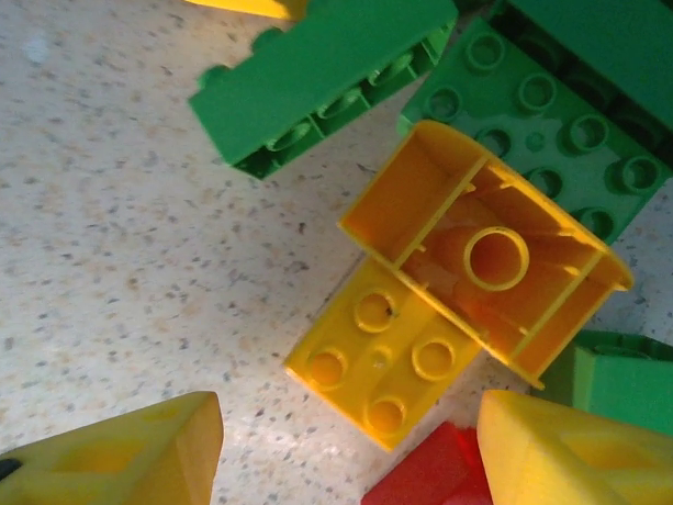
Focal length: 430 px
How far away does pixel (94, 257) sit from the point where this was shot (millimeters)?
137 millimeters
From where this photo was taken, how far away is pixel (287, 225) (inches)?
5 inches
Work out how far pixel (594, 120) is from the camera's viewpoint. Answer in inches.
4 inches
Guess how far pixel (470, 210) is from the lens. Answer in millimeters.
105 millimeters
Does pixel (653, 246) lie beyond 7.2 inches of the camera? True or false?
False
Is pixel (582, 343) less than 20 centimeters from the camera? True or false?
True
